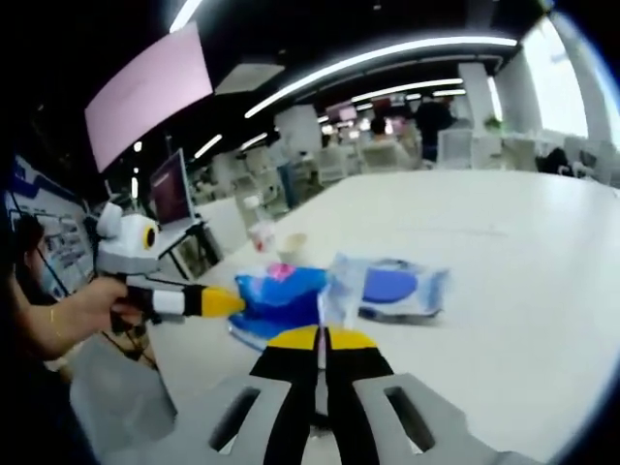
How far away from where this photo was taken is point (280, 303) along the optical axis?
0.176m

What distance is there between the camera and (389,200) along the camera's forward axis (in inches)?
26.04

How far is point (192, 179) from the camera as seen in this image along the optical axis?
4.510 metres

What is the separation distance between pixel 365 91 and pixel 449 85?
2.202 metres

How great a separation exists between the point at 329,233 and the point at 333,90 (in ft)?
17.116

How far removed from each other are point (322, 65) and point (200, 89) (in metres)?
3.842

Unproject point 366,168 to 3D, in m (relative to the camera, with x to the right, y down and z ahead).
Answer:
(0.578, -0.826, 2.340)

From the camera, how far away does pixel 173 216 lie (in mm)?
603

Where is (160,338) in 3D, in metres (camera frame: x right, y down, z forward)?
(-0.370, 0.238, 0.326)

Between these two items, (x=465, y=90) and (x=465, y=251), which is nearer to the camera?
(x=465, y=251)

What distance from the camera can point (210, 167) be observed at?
4.719 m

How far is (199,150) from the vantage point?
446.3 cm

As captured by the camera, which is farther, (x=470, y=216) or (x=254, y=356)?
(x=470, y=216)

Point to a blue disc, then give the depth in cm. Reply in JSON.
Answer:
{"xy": [392, 288], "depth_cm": 29.6}

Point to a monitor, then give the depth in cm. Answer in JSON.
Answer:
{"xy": [170, 189], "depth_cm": 57.1}

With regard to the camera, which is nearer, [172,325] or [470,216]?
[172,325]

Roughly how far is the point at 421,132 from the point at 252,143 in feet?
14.453

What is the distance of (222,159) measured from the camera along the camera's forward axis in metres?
4.841

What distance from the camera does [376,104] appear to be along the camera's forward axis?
2.656 meters
